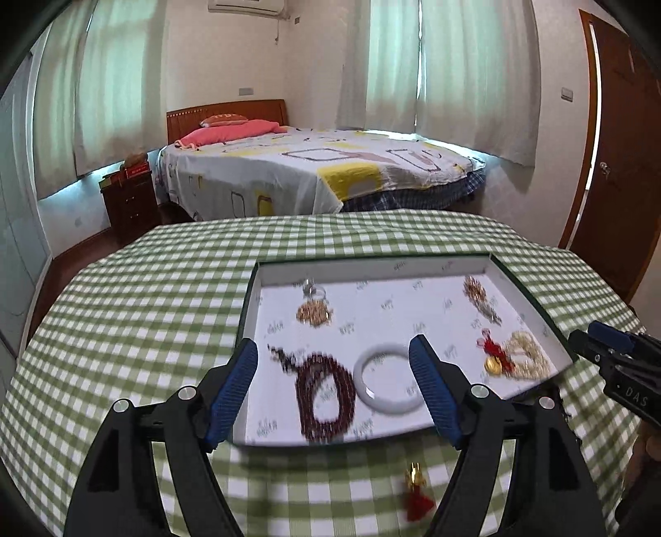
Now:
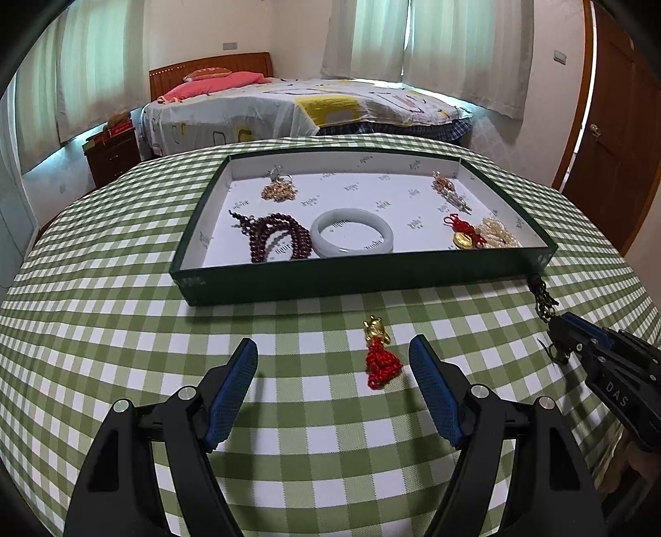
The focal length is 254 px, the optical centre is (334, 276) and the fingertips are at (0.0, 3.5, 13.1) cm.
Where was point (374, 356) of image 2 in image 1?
[413, 501]
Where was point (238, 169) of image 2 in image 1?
[268, 276]
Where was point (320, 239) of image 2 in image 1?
[365, 388]
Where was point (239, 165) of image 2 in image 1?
[269, 273]
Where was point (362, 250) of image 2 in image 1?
[404, 399]
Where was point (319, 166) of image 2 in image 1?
[352, 275]
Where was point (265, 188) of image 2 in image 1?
[300, 308]
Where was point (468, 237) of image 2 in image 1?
[498, 362]
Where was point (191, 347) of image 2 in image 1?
[248, 495]
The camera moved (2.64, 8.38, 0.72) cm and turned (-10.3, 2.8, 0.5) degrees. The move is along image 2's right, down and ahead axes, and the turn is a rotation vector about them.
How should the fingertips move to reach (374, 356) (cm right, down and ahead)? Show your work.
In image 1: (413, 501)
Lens distortion: too large to triangulate
Estimated depth ~ 13.2 cm
Right of the camera ~ 2.2 cm
Down from the camera ~ 4.3 cm
From the fingertips = (right, down, depth) - fingertips = (2.2, 4.3, 13.2) - (0.0, 3.5, 13.1) = (2.2, 0.8, 0.1) cm
Would the fingertips close on that exact spot? maybe
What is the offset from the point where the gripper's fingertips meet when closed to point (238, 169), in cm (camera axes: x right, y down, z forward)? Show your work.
In image 1: (268, 276)
Lens distortion: too large to triangulate
Estimated depth ~ 28.6 cm
Right of the camera ~ -12.2 cm
Down from the camera ~ -13.7 cm
From the fingertips = (right, down, depth) - fingertips = (-12.2, -13.7, 28.6) - (0.0, 3.5, 13.1) = (-12.2, -17.2, 15.5) cm
Would the fingertips close on that exact spot? no
